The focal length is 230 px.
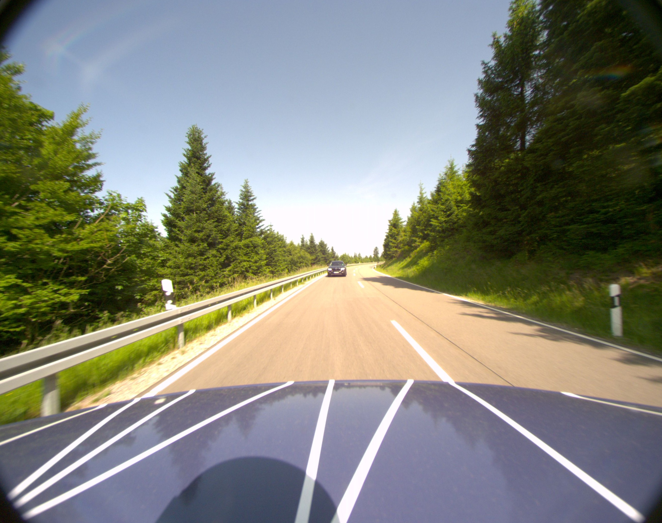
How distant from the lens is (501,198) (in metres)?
12.1

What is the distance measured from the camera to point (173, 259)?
15.8 metres

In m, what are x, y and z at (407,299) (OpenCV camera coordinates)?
(3.26, 1.53, 10.05)

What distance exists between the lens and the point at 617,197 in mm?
7357

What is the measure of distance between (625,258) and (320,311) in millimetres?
9815

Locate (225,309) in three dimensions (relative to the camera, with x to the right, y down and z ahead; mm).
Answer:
(-2769, 1178, 6038)

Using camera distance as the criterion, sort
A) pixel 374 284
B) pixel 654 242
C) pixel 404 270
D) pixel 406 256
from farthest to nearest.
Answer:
pixel 406 256
pixel 404 270
pixel 374 284
pixel 654 242

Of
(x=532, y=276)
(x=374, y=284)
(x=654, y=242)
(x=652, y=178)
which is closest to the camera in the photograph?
(x=654, y=242)

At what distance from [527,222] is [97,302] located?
62.0ft

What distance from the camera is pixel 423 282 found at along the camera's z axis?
18.0 m

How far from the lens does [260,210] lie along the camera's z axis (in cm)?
2968

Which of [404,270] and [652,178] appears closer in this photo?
[652,178]

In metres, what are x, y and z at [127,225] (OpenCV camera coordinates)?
(-7.95, -1.50, 9.00)

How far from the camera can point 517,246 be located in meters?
11.5

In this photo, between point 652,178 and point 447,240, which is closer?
point 652,178

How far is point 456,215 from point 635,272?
59.3 feet

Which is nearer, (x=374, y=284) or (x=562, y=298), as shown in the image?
(x=562, y=298)

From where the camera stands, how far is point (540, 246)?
11.1 m

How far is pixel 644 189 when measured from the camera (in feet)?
23.5

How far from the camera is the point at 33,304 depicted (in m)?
5.60

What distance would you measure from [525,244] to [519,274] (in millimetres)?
1989

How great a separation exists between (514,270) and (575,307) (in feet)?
14.4

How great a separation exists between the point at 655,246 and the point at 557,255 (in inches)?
101
